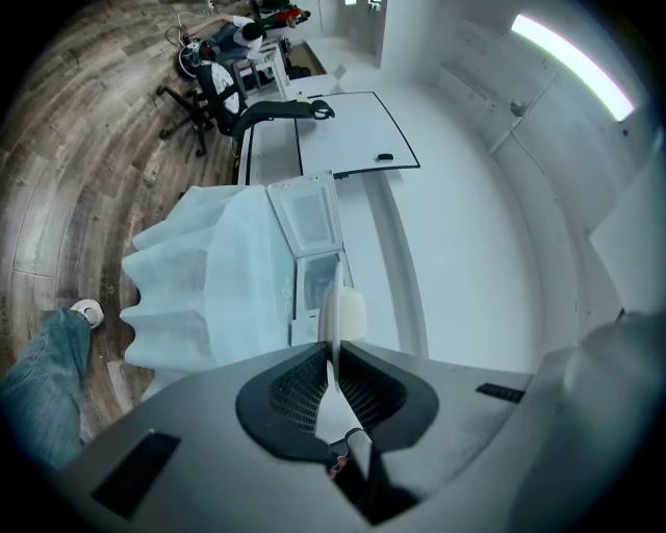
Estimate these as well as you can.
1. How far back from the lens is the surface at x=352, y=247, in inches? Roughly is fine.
48
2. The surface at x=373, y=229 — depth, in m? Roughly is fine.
1.23
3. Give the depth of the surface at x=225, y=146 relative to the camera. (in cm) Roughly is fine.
126
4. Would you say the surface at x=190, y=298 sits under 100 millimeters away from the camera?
No
